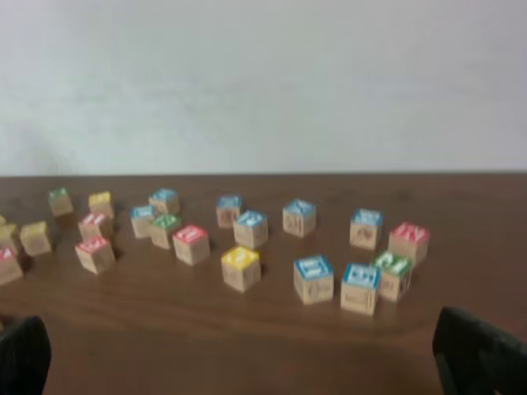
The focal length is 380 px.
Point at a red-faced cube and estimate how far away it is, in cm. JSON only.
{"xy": [189, 239], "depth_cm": 42.6}
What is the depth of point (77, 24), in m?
0.584
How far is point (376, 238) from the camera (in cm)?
42.1
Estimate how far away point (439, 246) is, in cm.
41.5
